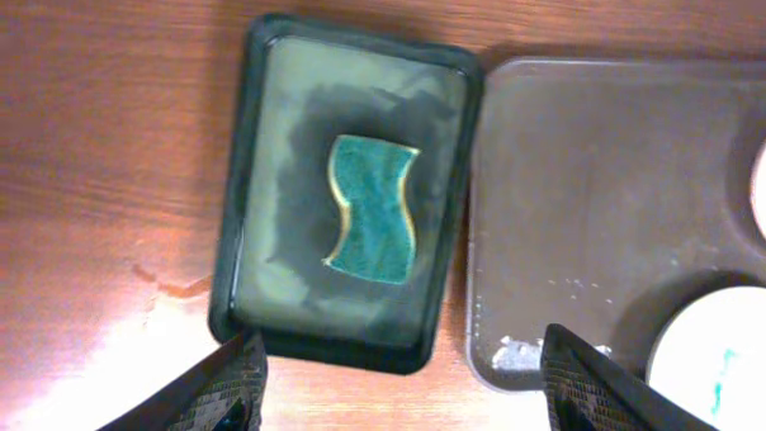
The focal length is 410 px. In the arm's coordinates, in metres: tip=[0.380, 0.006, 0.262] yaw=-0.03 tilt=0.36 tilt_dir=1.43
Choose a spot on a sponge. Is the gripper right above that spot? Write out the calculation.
Sponge: at (370, 162)
Going straight down, the gripper lands at: (394, 216)
Error right in the picture ~ -0.019 m
Error up in the picture ~ 0.044 m
Picture right, in the arm's axes = (cos(yaw), sin(yaw)) = (cos(-0.03), sin(-0.03)) = (1.000, -0.030)
Picture up, in the arm's axes = (-sin(yaw), cos(yaw)) = (0.030, 1.000)
Move = error right * picture right + error up * picture up = -0.019 * (1.000, -0.030) + 0.044 * (0.030, 1.000) = (-0.018, 0.045) m
Target = tip + move = (0.380, 0.006) + (-0.018, 0.045) = (0.362, 0.051) m
Distance to move = sqrt((-0.018)**2 + 0.045**2) = 0.048 m
Lined up (within 0.02 m)? 0.048 >= 0.02, so no
